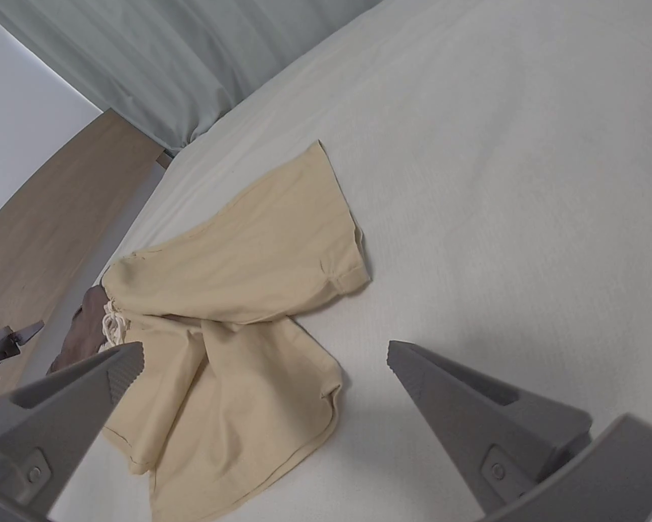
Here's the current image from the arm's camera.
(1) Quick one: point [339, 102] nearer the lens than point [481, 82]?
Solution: No.
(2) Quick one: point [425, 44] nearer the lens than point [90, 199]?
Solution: Yes.
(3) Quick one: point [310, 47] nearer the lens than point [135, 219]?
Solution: Yes.
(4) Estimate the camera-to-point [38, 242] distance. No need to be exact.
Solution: Depth: 0.59 m.
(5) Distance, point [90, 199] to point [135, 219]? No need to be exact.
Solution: It's about 0.23 m.
